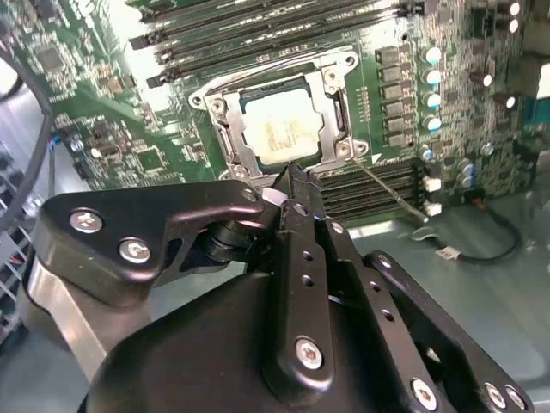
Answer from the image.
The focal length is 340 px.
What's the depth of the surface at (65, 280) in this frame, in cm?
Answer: The depth is 6.7 centimeters.
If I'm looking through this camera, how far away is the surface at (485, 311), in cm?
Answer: 17.9 centimeters, roughly.
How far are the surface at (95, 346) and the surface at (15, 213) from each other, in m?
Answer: Straight line: 0.164 meters.
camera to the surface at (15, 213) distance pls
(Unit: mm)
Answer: Roughly 183 millimeters.
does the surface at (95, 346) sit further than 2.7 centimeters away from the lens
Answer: Yes.
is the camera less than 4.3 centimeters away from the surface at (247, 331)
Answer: No.
